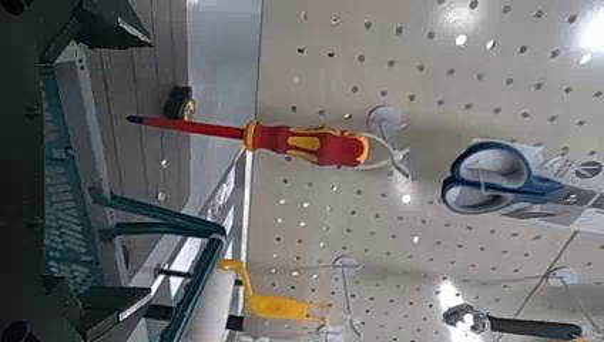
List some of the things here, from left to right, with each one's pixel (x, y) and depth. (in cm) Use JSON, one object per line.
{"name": "black and yellow object", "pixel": [180, 104], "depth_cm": 70.9}
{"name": "yellow plastic tool", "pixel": [268, 307], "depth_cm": 34.3}
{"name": "red and yellow screwdriver", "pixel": [322, 146], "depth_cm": 24.6}
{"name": "white pegboard hook", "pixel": [344, 262], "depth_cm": 41.6}
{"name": "white pegboard hook", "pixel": [385, 121], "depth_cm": 32.0}
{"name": "white pegboard hook", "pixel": [476, 166], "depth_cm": 25.5}
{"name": "blue-handled scissors", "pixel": [490, 175], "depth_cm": 25.4}
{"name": "white pegboard hook", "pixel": [564, 277], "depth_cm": 40.5}

